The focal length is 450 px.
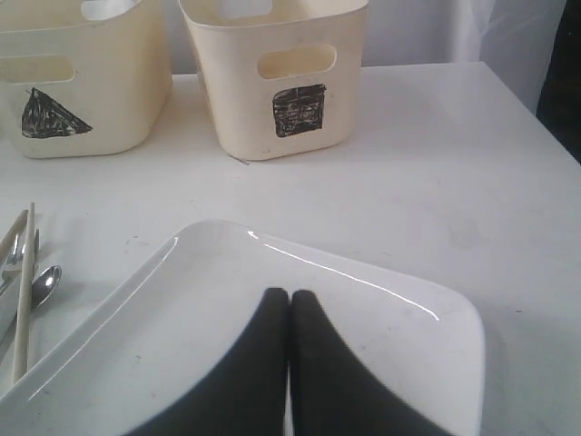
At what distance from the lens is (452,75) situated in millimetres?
663

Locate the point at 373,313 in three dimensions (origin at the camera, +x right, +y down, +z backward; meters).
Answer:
(0.061, 0.083, -0.326)

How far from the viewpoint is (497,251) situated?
0.368 m

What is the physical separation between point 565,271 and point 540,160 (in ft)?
0.538

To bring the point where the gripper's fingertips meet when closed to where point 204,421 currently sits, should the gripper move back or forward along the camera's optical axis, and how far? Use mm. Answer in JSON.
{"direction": "back", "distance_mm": 57}

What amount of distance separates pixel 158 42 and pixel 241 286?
38.4 cm

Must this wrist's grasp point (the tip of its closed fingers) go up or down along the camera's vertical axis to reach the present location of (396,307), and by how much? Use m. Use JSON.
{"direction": "down", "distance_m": 0.045}

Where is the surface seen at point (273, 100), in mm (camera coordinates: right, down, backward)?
(-16, -101, -455)

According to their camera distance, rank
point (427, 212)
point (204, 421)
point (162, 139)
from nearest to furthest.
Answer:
point (204, 421), point (427, 212), point (162, 139)

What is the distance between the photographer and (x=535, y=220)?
395 mm

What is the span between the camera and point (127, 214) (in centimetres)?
44.8

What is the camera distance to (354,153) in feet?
1.675

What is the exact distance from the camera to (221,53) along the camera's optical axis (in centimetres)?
41.4

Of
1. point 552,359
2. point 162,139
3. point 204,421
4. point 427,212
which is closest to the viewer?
point 204,421

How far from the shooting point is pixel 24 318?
1.114ft

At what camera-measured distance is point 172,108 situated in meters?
0.647

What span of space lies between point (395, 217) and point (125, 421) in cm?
26.8

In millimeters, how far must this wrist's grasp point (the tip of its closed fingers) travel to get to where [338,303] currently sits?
223

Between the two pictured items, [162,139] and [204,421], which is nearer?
[204,421]

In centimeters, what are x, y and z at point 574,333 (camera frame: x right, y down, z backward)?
(19.0, 9.0, -30.2)

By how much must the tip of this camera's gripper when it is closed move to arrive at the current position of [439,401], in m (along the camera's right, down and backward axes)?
(0.089, 0.087, -0.151)

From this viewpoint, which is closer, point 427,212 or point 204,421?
point 204,421

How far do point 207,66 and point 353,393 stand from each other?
0.416 meters

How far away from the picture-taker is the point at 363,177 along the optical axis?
469 mm

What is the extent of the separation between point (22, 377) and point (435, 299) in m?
0.292

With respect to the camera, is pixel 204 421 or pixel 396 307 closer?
pixel 204 421

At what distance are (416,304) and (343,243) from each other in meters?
0.085
